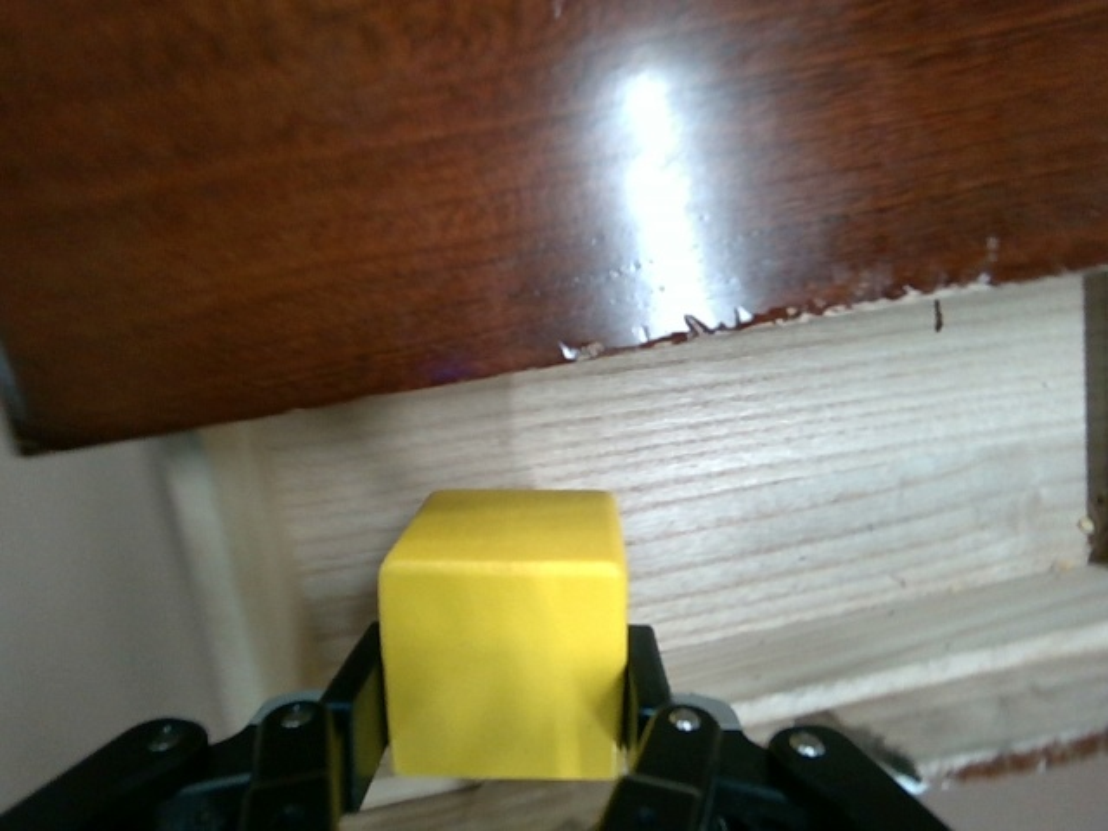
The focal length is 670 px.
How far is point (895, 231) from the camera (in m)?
0.143
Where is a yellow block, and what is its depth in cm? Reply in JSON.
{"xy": [502, 580], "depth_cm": 12.7}
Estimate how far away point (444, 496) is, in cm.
17.0
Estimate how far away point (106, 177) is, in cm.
12.4
